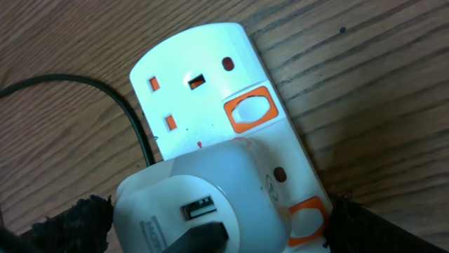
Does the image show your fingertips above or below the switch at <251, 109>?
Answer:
Below.
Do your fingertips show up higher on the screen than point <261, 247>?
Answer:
Yes.
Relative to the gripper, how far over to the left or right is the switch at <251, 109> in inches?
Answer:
Right by 0.5 in.
